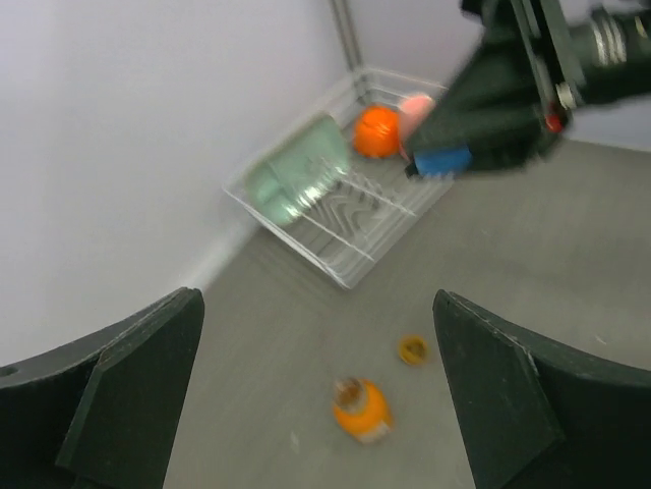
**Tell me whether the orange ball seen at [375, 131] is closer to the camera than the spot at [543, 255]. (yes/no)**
No.

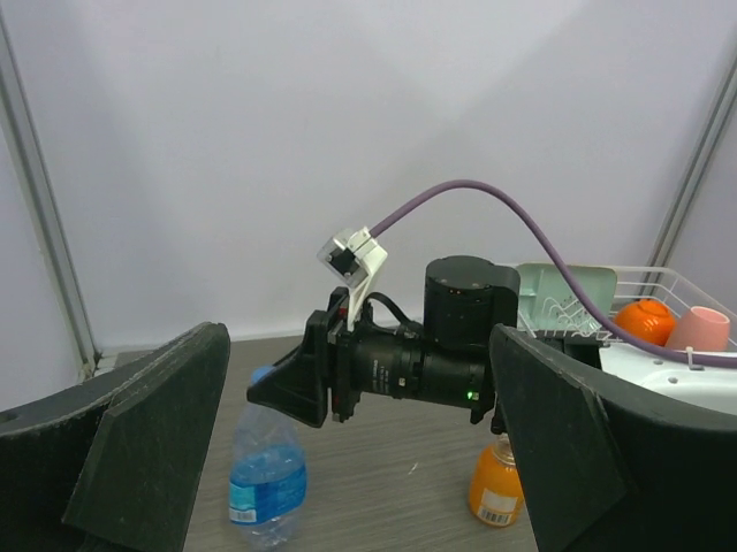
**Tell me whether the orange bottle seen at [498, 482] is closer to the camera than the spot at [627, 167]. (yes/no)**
Yes.

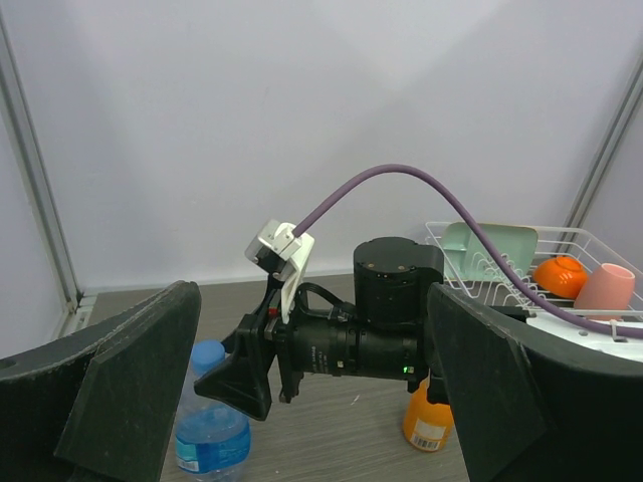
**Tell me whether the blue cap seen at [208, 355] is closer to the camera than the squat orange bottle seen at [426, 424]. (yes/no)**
Yes.

